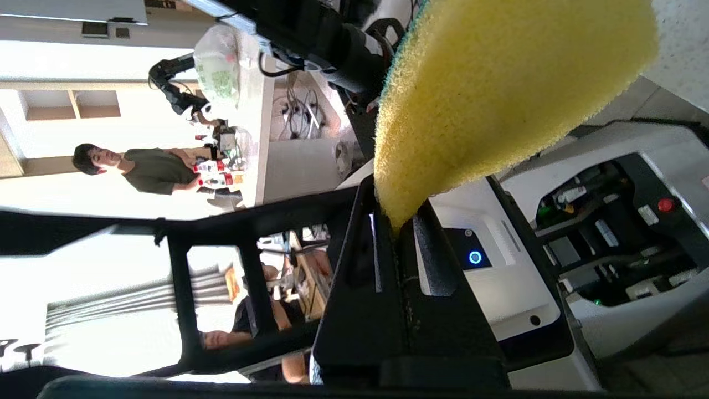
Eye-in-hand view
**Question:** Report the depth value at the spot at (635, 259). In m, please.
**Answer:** 0.85

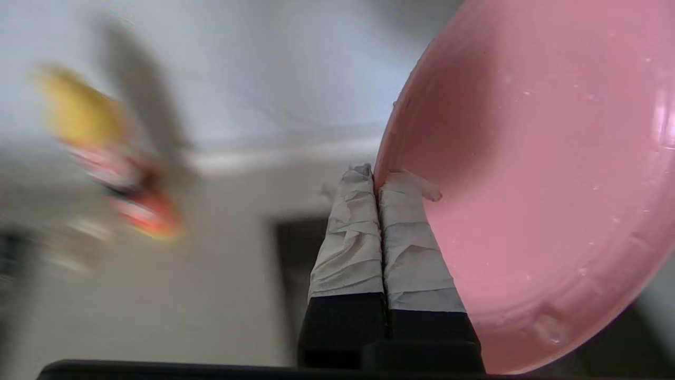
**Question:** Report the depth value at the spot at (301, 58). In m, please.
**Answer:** 0.43

